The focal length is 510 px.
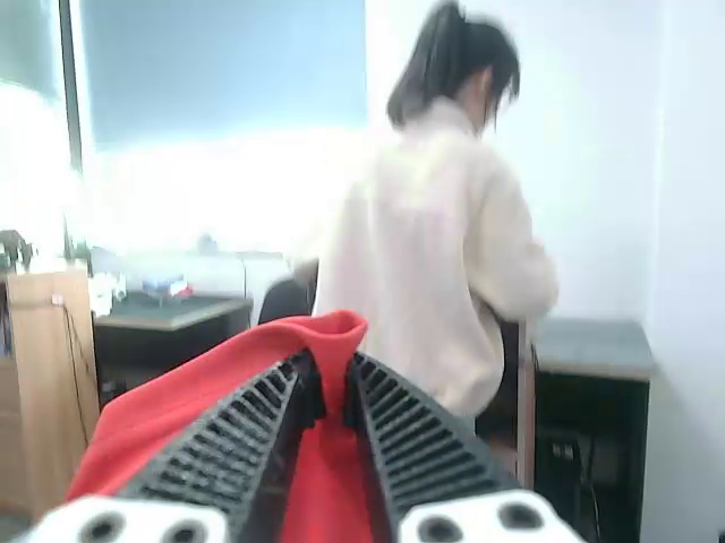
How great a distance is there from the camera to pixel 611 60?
1514 mm

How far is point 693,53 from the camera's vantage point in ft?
4.644

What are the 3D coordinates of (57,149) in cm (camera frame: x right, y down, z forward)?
(-137.6, -53.6, 237.4)

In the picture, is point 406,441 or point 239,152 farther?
point 239,152

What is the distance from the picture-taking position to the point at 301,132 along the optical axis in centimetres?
205.5

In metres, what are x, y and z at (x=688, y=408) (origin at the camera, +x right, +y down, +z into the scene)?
(0.965, 0.416, 1.502)

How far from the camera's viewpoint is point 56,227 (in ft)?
7.731

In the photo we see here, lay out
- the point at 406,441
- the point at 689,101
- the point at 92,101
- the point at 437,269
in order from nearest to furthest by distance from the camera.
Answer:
the point at 406,441 < the point at 437,269 < the point at 689,101 < the point at 92,101

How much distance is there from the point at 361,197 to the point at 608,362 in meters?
0.907

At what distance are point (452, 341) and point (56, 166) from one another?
2.302 metres

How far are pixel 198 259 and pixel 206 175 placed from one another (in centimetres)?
39.2

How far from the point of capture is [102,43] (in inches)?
94.77

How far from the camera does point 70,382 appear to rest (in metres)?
1.951

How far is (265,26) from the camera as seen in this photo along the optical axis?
2.047 metres

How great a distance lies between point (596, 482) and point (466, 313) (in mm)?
1137

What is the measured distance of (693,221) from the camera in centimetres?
146.1

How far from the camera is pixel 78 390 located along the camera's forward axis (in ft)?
6.507

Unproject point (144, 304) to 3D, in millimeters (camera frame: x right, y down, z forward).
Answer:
(-884, 160, 2148)

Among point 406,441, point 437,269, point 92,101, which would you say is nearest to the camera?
point 406,441

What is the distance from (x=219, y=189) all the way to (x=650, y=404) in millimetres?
1818

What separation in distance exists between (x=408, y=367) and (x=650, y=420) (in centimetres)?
120.7

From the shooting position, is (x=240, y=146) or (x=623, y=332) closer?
(x=623, y=332)

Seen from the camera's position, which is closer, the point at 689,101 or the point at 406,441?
the point at 406,441
